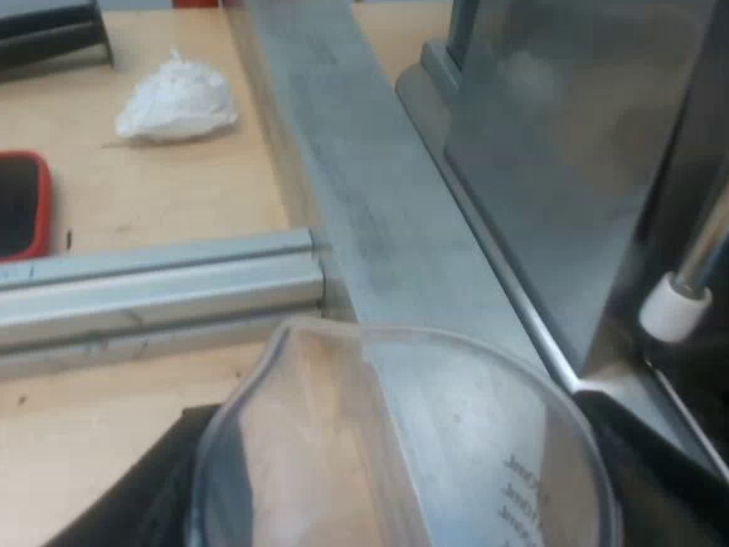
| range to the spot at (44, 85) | 0.391 meters |
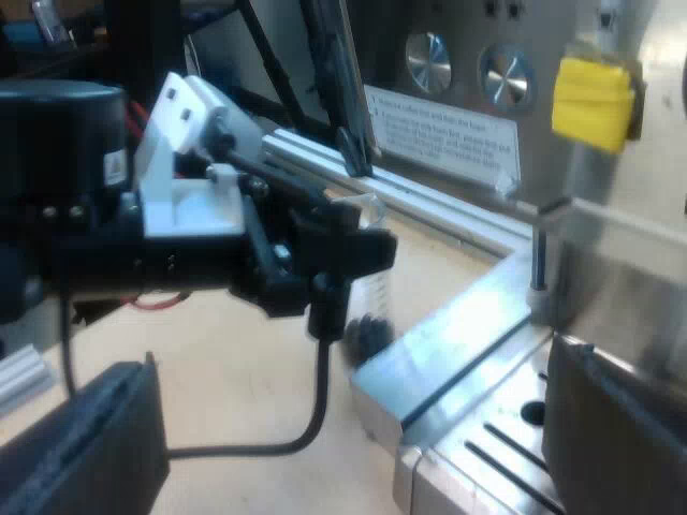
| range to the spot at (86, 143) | 0.315 meters |
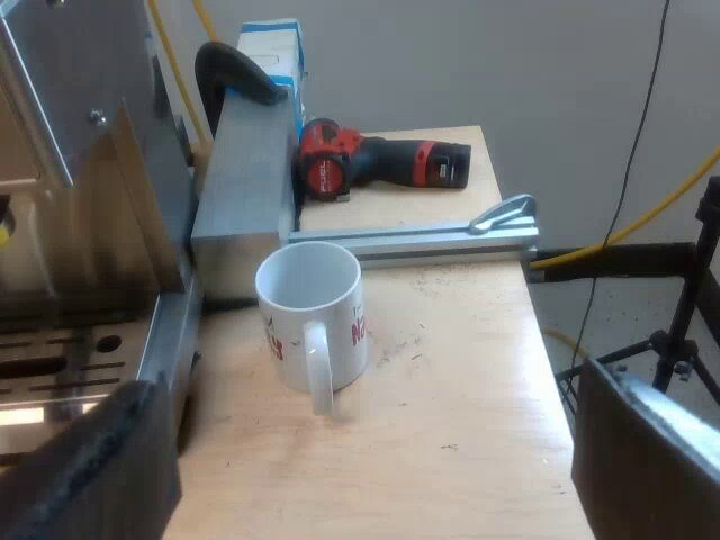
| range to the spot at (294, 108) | 0.787 meters |
